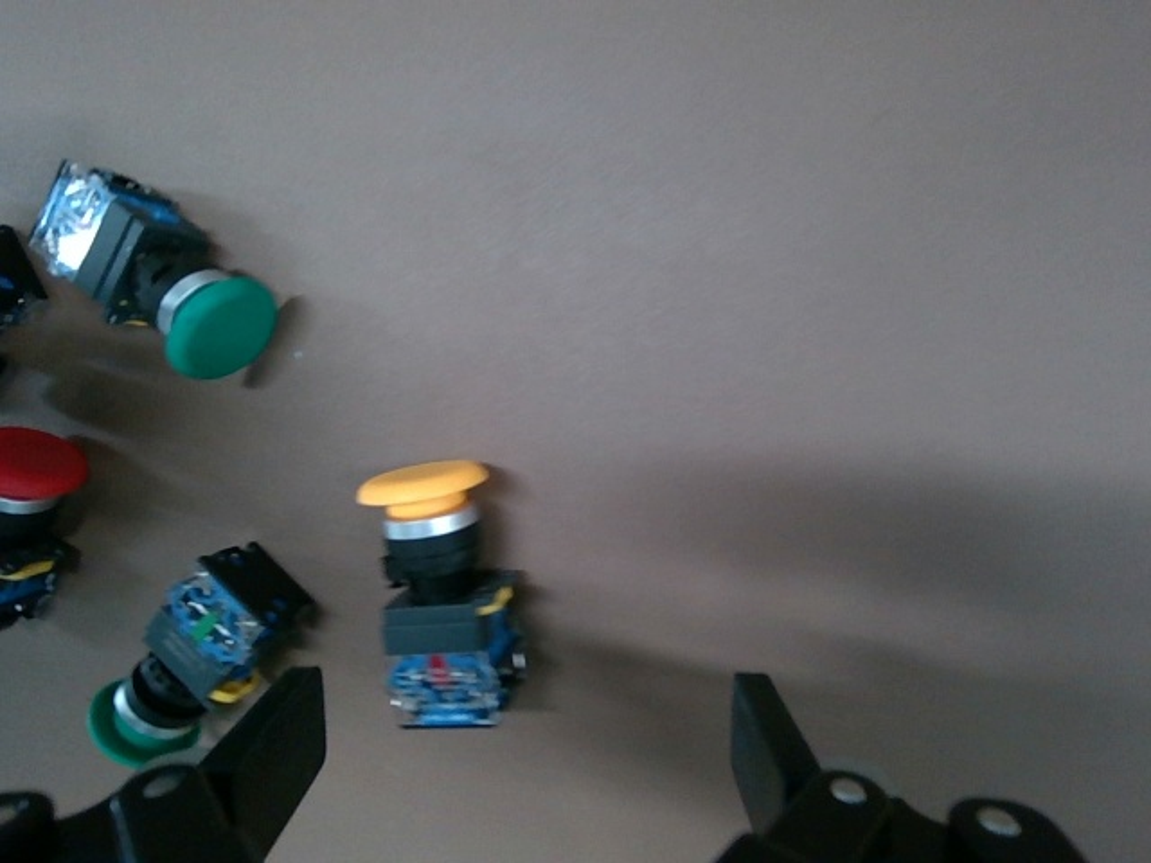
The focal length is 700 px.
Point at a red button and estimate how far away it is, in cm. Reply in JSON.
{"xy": [42, 466], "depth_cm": 24.3}
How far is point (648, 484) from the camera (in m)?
0.22
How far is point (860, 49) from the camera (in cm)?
19.2
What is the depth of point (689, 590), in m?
0.22
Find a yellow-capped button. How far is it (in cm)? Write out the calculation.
Pixel: (428, 489)
Endpoints: (363, 503), (486, 478)
Span in pixels = sqrt((486 - 363)^2 + (503 - 478)^2) = 126 px
True span: about 3.7 cm
Distance = focal length * true span / span in pixels = 700 * 3.7 / 126 = 20.6 cm
